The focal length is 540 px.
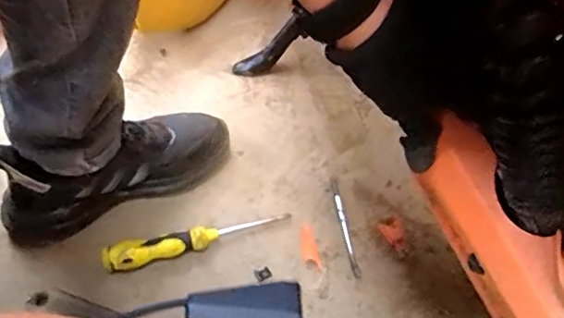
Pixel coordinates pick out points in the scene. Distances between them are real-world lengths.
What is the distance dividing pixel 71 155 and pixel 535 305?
0.414 metres

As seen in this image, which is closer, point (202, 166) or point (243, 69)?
point (202, 166)

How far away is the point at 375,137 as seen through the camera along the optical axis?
71.6cm

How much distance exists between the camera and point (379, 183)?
659mm

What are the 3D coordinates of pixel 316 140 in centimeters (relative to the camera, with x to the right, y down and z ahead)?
(4.5, -2.3, 70.0)

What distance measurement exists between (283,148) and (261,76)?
133 millimetres

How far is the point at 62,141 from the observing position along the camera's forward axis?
1.676 ft

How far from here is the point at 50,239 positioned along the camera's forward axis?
59.2 cm

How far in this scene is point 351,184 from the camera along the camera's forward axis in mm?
649

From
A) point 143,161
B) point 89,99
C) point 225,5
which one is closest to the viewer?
point 89,99

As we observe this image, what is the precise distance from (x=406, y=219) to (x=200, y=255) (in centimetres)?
23.7

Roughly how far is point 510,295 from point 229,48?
603mm

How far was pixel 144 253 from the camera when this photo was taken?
566 mm

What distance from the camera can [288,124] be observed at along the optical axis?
724mm

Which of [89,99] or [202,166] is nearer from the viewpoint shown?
[89,99]

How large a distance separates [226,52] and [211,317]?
574mm

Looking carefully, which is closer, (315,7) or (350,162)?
(315,7)

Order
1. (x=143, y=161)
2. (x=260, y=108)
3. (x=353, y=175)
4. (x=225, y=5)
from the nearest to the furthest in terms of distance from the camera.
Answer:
(x=143, y=161) → (x=353, y=175) → (x=260, y=108) → (x=225, y=5)

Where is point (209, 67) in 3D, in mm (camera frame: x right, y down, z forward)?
(-107, -136, 801)

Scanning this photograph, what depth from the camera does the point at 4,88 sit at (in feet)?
1.585

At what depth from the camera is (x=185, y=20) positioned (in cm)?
84.8

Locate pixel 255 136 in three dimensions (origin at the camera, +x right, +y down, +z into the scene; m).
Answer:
(-0.035, -0.030, 0.710)

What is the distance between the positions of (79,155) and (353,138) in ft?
1.145
